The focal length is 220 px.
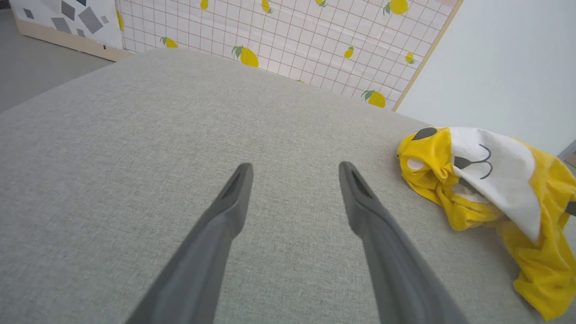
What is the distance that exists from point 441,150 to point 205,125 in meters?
0.267

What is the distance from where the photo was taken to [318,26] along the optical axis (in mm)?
821

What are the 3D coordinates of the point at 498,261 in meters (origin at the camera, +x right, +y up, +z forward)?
(0.222, -0.114, 0.218)

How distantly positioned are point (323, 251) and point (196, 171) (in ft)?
0.441

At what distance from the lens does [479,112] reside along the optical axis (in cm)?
104.6

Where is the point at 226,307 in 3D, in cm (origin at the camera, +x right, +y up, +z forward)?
(-4.1, -10.2, 14.2)

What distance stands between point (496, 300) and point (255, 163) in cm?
26.2

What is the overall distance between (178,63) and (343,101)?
30.6cm

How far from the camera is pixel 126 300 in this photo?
0.131 m

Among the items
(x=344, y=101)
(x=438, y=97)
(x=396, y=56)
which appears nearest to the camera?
(x=344, y=101)

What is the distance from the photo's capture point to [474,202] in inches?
8.67

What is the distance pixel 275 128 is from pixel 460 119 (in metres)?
1.183

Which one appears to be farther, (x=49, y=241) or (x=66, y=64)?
(x=66, y=64)

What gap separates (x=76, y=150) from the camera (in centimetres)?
19.1

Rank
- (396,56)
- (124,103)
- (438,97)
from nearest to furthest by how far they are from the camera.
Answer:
(124,103)
(396,56)
(438,97)

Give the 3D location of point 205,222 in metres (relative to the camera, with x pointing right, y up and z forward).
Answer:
(-0.028, -0.023, 0.073)

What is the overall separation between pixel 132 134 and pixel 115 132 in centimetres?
1.6

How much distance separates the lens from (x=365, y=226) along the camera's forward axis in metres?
0.077

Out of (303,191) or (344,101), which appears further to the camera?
(344,101)

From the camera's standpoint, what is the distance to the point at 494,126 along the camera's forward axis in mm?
1106

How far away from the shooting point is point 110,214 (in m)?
0.160

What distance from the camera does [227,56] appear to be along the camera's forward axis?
0.917 m
